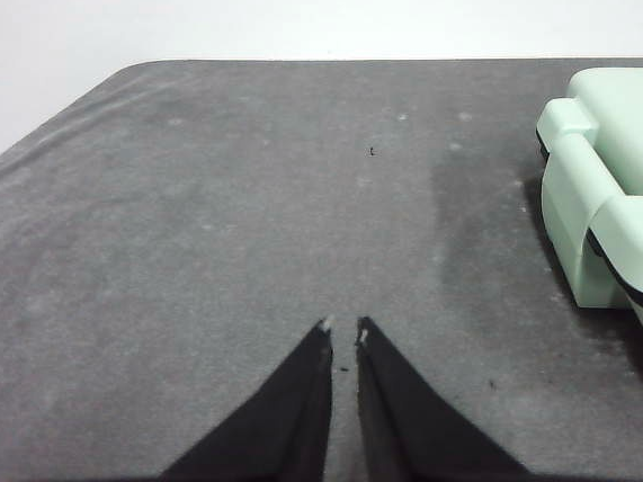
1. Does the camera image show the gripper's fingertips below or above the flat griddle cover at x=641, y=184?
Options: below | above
below
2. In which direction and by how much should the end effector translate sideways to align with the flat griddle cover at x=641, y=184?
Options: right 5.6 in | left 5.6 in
right 5.6 in
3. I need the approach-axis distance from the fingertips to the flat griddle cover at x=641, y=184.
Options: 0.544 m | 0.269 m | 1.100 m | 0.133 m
0.133 m
